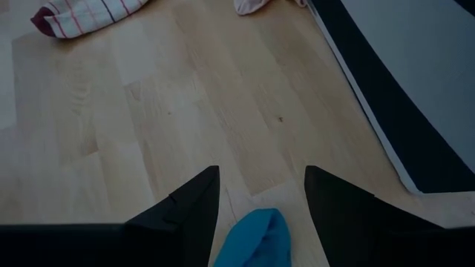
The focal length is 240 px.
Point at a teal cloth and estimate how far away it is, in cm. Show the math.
Location: (252, 237)
Endpoints: (226, 237), (290, 237)
Apparent size = 290 − 226 = 64 px
Real size ≈ 5.2 cm
Depth = focal length × real size / apparent size = 240 × 5.2 / 64 = 19.5 cm
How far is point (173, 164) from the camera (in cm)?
24.1
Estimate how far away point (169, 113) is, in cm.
26.3
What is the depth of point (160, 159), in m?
0.244
